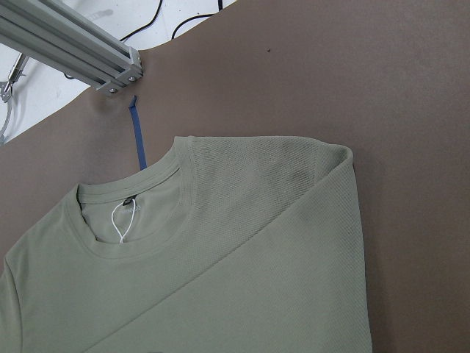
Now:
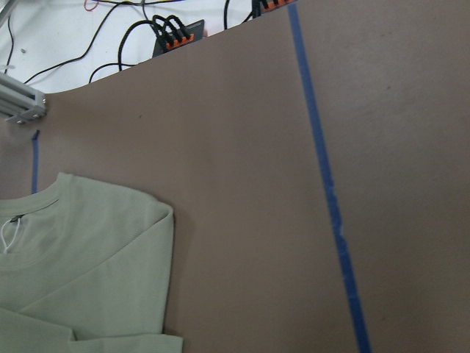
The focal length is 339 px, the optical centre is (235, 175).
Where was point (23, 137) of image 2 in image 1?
[117, 108]
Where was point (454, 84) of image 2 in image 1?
out of view
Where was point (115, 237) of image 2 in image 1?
[270, 198]
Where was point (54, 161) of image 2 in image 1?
[163, 126]
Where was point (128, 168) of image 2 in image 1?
[268, 114]
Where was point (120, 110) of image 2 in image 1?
[239, 49]
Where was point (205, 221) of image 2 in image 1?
[403, 155]
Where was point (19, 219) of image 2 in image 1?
[134, 200]
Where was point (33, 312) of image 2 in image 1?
[175, 307]
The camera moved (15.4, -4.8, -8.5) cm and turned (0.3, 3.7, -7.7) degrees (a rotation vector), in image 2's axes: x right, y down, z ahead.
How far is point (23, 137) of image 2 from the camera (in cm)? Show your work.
Match in image 1: (117, 108)
Lens distortion: small
Corrected for the turn = (117, 108) rotated by (-0.3, -3.7, 7.7) degrees = (102, 91)
Parallax in x = 102 - 23 = 79 px
Pixels from centre = 102 - 235 = -133 px
Depth = (focal length * move right - pixels from centre * move ahead) / parallax = (339 * 15.4 - (-133) * (-8.5)) / 79 = (5220.6 - 1130.5) / 79 = 4090.1 / 79 = 51.8 cm
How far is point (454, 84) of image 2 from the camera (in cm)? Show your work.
Match in image 1: out of view, so can't triangulate
Depth by eye: about 31.2 cm
